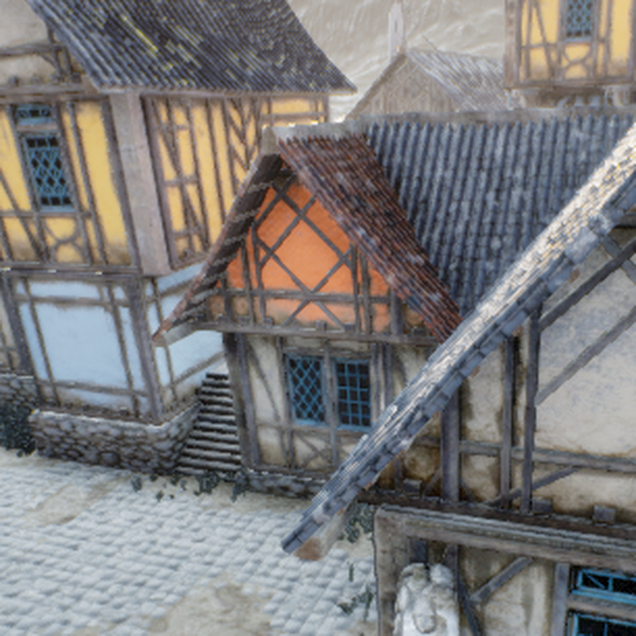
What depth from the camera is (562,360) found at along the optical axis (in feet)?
15.3

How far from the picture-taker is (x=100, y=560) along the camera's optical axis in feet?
35.9

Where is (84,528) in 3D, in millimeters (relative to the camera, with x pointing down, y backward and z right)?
(3775, -11907, -4080)

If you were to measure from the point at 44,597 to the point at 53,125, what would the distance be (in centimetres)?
778

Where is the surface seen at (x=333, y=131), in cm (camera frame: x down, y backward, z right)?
(-277, -1064, 30)

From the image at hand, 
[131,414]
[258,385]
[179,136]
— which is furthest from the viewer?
[131,414]

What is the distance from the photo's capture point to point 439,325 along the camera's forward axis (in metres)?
8.94

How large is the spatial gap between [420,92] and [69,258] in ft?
75.2

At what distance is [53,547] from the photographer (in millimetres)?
11444

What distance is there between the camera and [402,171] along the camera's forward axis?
11.2 m

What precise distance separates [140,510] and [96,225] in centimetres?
518

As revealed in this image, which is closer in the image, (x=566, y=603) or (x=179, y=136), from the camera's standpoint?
(x=566, y=603)

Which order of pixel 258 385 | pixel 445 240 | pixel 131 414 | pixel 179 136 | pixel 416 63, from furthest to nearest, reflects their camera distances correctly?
pixel 416 63, pixel 131 414, pixel 179 136, pixel 258 385, pixel 445 240

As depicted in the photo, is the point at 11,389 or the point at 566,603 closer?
the point at 566,603

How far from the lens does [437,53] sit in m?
33.9

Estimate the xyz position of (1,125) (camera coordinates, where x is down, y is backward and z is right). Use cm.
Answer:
(-325, -1296, -546)

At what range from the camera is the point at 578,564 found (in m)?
4.77

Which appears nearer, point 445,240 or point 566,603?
point 566,603

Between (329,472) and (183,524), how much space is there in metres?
2.70

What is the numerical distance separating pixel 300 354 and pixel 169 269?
3113 mm

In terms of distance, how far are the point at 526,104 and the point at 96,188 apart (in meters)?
13.7

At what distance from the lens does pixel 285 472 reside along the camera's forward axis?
40.1 feet

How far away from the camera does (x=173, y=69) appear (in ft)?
40.5
